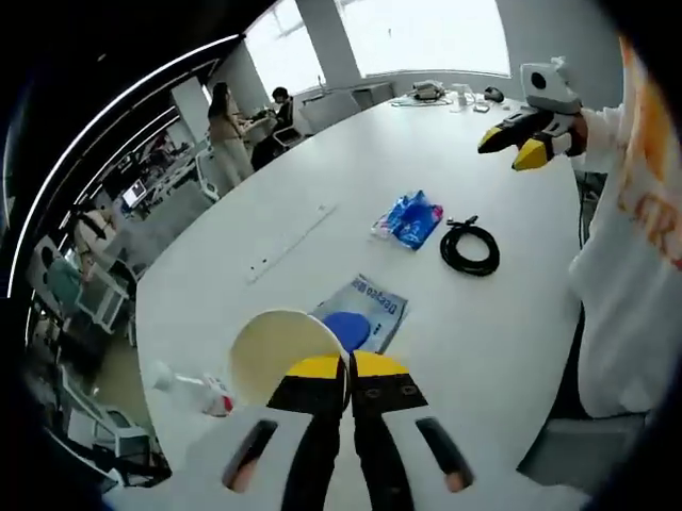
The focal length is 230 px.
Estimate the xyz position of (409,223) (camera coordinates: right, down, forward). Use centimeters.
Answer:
(12.1, -5.8, 42.3)

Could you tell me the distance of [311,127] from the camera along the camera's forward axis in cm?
128.0

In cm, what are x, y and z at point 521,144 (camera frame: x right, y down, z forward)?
(22.3, -13.9, 19.7)

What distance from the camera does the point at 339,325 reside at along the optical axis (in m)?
0.321

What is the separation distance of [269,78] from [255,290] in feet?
14.168

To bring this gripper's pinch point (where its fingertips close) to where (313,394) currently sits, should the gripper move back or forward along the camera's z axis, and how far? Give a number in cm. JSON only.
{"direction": "back", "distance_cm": 5.4}

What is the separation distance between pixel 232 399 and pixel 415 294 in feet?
0.993

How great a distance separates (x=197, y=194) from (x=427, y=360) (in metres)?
1.106

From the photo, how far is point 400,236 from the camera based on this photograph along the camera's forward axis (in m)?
0.401

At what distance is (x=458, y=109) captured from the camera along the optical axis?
91.9 cm

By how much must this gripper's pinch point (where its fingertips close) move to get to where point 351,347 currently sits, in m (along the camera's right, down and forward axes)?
(0.008, 0.081, 0.169)

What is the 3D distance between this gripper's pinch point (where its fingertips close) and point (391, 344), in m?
0.193

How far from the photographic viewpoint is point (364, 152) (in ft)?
2.406

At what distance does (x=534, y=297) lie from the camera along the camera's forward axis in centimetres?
25.5

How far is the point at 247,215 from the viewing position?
0.663m

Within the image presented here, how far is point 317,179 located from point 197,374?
24.80 inches

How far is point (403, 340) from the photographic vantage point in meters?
0.288

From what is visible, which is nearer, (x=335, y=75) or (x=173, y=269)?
(x=173, y=269)

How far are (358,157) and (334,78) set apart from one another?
103.08 inches

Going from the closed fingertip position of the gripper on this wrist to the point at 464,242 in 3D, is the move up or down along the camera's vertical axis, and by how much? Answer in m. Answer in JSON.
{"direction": "up", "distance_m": 0.070}

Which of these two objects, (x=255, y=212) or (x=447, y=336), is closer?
(x=447, y=336)

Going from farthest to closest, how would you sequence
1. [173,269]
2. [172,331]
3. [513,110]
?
1. [513,110]
2. [173,269]
3. [172,331]

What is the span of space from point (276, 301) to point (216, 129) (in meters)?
2.773

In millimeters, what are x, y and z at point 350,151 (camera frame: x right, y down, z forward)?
(10, -373, 772)

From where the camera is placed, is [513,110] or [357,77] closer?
[513,110]

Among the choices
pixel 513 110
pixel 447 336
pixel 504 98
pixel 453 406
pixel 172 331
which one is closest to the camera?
pixel 453 406

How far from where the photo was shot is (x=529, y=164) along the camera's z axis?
155mm
